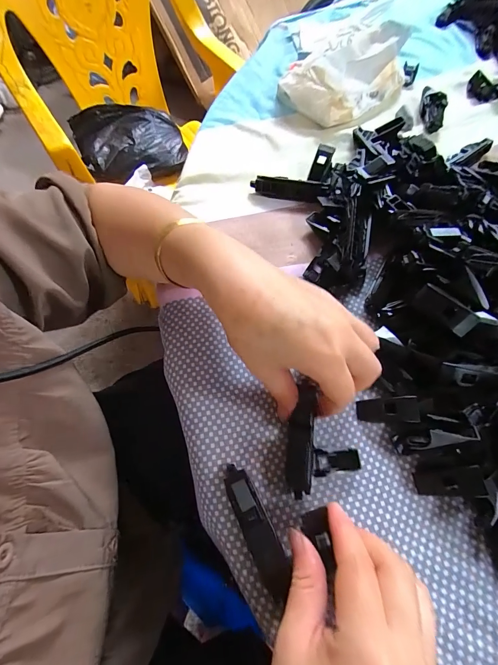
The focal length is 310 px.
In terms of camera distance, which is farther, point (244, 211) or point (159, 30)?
point (159, 30)

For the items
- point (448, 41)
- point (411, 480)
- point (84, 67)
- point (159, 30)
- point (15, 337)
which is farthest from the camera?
point (159, 30)

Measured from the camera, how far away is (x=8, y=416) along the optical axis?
7.80 inches

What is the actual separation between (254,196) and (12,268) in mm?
228

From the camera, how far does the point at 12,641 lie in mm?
177

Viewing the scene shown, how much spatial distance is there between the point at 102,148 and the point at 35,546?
1007mm

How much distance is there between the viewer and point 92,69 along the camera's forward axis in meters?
0.963

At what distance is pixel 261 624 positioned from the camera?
0.620 ft

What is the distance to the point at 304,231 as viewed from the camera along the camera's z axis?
0.994 ft

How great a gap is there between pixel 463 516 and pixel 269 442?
138 mm

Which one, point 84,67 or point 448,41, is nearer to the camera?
point 448,41

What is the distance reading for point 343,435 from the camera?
233 millimetres

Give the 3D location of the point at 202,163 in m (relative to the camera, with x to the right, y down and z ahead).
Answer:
(-0.051, -0.185, 0.343)

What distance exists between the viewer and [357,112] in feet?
1.242

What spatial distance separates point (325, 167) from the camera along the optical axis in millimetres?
333

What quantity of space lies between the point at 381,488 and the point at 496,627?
0.303 ft

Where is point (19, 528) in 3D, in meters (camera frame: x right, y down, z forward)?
(-0.145, 0.123, 0.197)

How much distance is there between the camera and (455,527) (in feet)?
0.686

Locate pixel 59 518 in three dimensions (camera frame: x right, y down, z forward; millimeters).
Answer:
(-130, 128, 216)

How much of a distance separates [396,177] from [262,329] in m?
0.225

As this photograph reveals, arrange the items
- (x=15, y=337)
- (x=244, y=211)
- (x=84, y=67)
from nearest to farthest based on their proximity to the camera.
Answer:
(x=15, y=337), (x=244, y=211), (x=84, y=67)

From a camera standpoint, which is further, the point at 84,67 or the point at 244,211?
the point at 84,67

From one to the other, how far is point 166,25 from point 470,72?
1.814 metres
